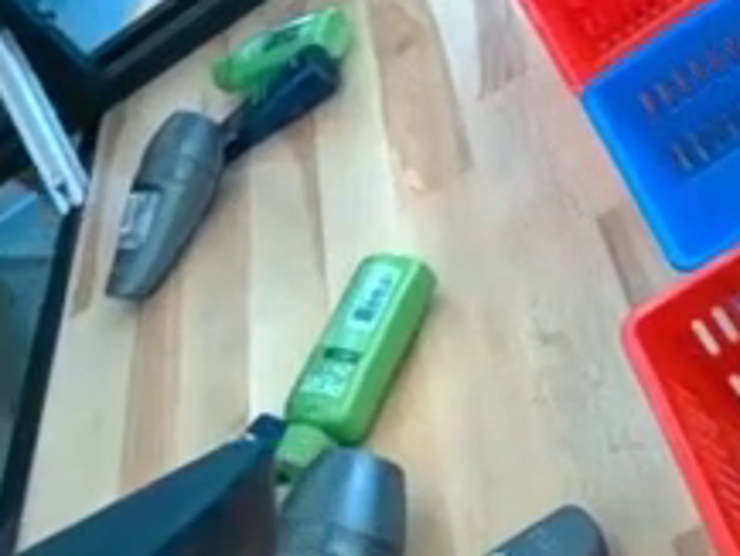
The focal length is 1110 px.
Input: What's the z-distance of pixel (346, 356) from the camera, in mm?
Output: 440 mm
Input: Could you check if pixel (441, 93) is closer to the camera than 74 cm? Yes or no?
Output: Yes
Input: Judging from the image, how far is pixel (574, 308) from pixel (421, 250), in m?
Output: 0.105 m
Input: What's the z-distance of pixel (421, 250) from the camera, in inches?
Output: 19.7 in
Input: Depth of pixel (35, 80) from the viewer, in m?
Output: 0.822 m
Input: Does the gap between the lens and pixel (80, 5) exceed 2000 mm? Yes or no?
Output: No
